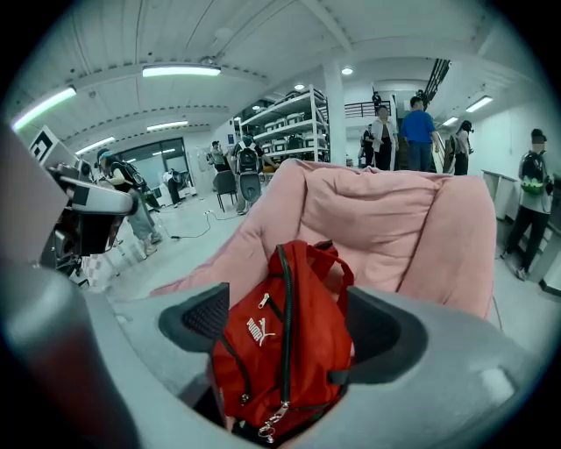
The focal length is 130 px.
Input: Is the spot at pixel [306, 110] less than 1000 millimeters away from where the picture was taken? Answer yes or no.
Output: no
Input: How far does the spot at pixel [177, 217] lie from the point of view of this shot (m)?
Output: 2.675 meters
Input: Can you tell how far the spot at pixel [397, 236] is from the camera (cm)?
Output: 25.6 centimeters
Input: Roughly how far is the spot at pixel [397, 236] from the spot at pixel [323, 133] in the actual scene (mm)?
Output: 2415 millimeters
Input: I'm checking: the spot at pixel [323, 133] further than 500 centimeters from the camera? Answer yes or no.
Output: no
